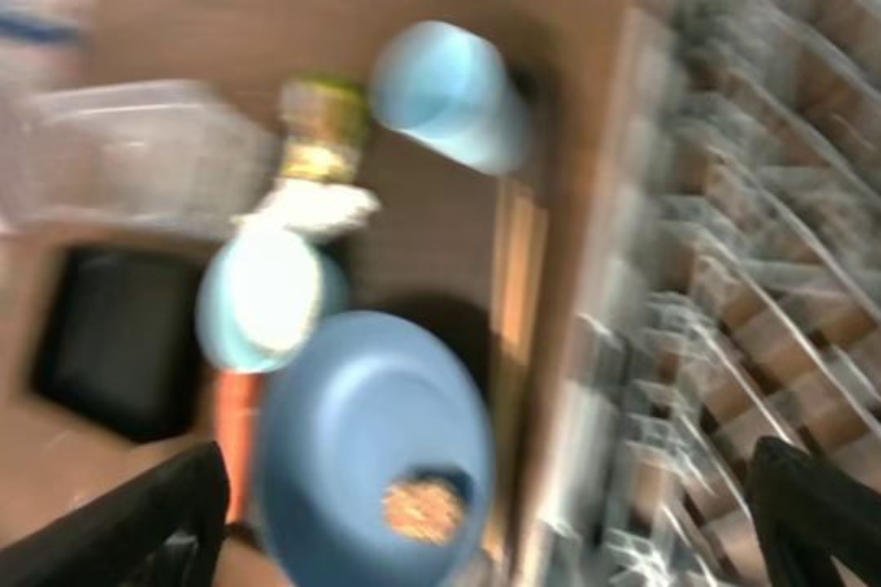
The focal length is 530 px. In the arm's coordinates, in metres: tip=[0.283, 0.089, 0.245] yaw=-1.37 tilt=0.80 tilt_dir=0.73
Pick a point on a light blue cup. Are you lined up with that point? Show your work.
Light blue cup: at (232, 353)
Where the gripper would land if lowered straight down: (684, 440)
Error right in the picture ≈ -0.355 m
Error up in the picture ≈ 0.064 m
Picture right, in the arm's axes = (cos(yaw), sin(yaw)) = (cos(-1.37), sin(-1.37)) = (0.199, -0.980)
Picture up, in the arm's axes = (-sin(yaw), cos(yaw)) = (0.980, 0.199)
Move = error right × picture right + error up × picture up = -0.355 × (0.199, -0.980) + 0.064 × (0.980, 0.199) = (-0.008, 0.361) m
Goal = tip + move = (0.283, 0.089) + (-0.008, 0.361) = (0.275, 0.450) m
Length of the move = √((-0.008)² + 0.361²) = 0.361 m
Lined up (within 0.02 m)? 0.361 ≥ 0.02, so no
